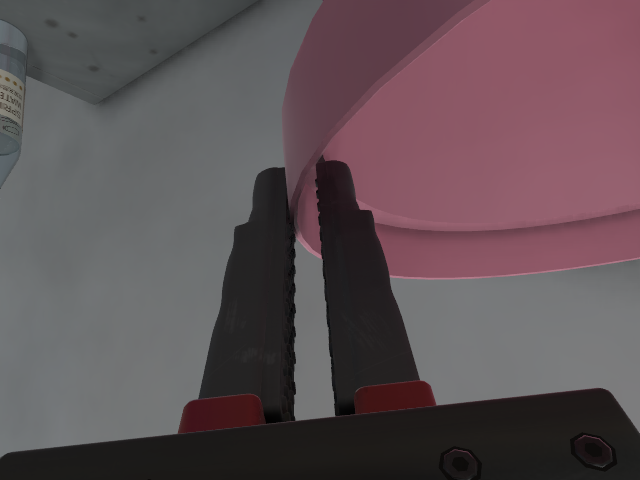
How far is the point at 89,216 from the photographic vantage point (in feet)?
2.069

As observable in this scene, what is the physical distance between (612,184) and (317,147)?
0.752ft

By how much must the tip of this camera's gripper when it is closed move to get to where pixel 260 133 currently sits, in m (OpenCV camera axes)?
(-0.055, -0.089, 0.319)

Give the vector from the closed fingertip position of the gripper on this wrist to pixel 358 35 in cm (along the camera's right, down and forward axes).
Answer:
(1.2, -1.7, -8.4)

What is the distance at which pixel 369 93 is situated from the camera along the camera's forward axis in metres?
0.080

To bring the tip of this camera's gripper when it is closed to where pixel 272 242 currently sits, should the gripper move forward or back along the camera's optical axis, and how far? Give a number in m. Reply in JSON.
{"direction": "back", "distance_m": 0.045}

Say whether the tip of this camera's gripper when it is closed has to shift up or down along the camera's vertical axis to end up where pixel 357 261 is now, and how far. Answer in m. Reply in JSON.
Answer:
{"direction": "down", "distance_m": 0.024}

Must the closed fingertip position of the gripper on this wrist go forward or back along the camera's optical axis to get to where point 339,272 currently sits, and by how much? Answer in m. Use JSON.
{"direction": "back", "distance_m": 0.060}

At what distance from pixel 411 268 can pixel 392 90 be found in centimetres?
9.0

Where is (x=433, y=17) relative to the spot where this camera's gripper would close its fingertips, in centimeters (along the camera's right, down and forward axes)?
(2.1, -1.3, -9.9)

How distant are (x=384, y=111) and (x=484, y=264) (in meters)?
0.102

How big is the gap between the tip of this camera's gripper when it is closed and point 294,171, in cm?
5.1

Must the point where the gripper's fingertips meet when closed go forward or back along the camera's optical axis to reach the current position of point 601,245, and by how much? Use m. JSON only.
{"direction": "forward", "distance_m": 0.100}

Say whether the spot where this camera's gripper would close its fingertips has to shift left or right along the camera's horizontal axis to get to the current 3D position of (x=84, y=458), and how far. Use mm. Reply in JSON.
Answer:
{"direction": "left", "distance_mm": 25}

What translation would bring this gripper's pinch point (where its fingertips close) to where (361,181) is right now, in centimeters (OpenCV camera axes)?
(2.4, -0.7, 4.3)

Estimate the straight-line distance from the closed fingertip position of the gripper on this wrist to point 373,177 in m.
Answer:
0.062

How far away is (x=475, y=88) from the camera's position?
27.1 centimetres

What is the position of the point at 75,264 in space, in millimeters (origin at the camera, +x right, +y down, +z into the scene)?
(-320, 32, 629)

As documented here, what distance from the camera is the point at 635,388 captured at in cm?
28.2

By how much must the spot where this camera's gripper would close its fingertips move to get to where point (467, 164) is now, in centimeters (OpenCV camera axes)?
(8.6, -2.3, 9.6)
